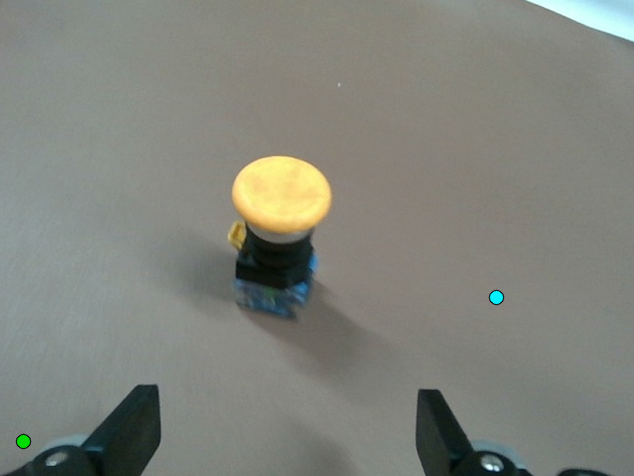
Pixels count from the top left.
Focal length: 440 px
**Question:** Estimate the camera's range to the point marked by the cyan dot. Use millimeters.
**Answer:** 244

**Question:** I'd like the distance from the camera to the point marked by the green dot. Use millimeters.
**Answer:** 170

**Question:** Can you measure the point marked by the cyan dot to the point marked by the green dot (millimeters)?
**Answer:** 234

